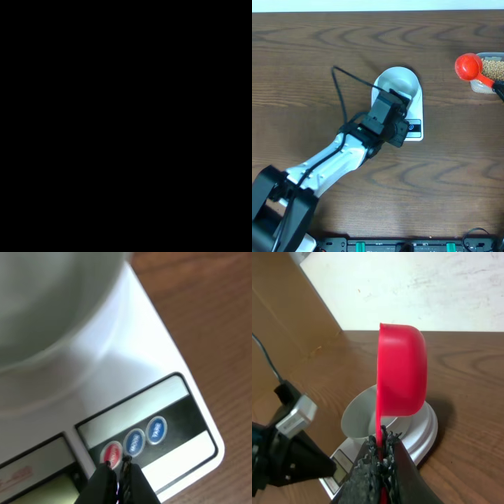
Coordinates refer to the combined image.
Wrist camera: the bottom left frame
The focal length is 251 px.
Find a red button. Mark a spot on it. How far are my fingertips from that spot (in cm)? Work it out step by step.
Where the fingertips would meet: pixel (118, 478), depth ≈ 9.5 cm
Red button: pixel (112, 455), depth ≈ 13.5 cm
Forward = object depth - fingertip depth = 13.5 - 9.5 = 4.0 cm
Right of the fingertips ≈ -0.4 cm
Down from the fingertips ≈ 0.1 cm
Distance = √(forward² + right² + down²) = √(4.0² + (-0.4)² + 0.1²) = 4.0 cm
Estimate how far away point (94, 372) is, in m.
0.14
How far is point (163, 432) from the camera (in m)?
0.14
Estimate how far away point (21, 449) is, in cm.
12.5
